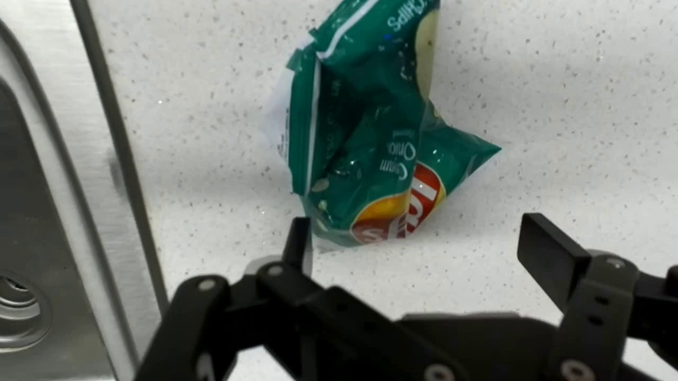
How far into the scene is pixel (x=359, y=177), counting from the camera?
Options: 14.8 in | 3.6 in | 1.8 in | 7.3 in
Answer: 7.3 in
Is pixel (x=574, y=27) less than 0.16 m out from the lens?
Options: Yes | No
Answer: No
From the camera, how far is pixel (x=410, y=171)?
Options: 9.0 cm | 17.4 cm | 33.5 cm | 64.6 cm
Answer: 17.4 cm
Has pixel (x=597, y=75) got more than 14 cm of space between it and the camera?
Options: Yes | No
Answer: Yes
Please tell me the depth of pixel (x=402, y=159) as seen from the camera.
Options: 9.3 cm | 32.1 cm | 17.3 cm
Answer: 17.3 cm
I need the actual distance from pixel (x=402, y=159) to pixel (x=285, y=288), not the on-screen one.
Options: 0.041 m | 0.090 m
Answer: 0.090 m
